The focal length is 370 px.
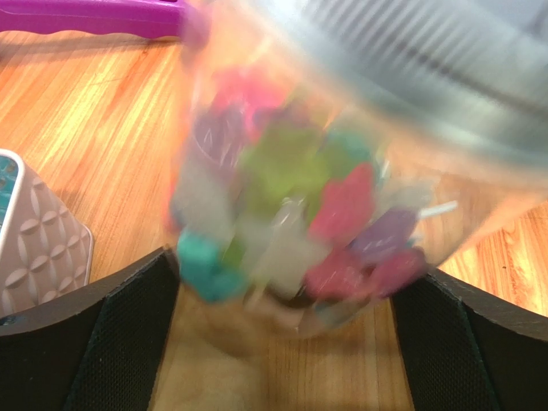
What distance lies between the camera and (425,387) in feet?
0.345

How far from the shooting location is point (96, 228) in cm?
16.5

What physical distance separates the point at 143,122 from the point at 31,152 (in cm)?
5.7

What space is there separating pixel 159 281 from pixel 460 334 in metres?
0.092

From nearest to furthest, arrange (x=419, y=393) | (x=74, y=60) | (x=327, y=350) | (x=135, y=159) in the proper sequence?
1. (x=419, y=393)
2. (x=327, y=350)
3. (x=135, y=159)
4. (x=74, y=60)

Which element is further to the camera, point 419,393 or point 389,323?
point 389,323

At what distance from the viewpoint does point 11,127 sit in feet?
0.661

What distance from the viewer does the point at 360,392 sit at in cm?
12.5

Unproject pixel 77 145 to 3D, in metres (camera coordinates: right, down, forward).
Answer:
(-0.101, -0.031, 0.193)

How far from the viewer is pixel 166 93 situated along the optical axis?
0.214m

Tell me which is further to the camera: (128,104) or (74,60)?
(74,60)

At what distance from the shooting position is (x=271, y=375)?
12.9cm

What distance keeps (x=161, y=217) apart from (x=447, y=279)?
0.119 m

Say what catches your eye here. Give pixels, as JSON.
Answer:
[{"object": "jar", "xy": [359, 154]}]

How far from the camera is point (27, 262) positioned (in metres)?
0.108

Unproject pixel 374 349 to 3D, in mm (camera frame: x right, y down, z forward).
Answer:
(36, 52, 133)

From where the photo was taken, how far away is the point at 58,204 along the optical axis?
132 mm

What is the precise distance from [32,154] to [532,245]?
239 millimetres
